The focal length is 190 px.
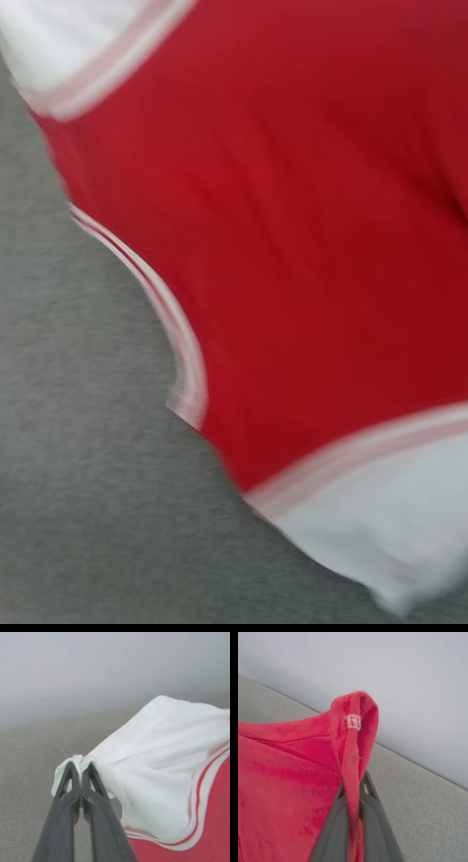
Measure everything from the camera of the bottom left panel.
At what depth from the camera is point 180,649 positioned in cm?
42.4

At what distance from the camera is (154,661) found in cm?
43.9

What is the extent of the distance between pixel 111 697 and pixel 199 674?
21.8cm

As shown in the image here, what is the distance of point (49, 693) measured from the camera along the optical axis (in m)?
0.457

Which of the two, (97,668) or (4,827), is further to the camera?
(97,668)

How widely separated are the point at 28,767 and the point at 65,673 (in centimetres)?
22.7

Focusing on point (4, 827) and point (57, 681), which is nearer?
point (4, 827)

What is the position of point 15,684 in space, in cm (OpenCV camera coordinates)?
(-23.2, -14.8, 41.3)

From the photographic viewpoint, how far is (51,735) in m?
0.374

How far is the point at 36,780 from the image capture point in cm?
32.1

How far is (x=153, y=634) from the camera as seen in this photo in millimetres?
381

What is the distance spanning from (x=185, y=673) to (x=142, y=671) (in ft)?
0.369

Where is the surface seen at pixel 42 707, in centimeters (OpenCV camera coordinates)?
(-19.4, -10.6, 49.2)

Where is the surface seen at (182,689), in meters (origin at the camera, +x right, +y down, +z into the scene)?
(0.176, -0.153, 0.535)

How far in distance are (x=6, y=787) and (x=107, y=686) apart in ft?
1.065

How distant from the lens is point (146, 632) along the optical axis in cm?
37.5

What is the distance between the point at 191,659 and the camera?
45.4 cm

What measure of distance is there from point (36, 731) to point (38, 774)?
0.100 m

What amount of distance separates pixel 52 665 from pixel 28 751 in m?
0.195

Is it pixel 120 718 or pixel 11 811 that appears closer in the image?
pixel 11 811

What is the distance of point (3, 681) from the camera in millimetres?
398
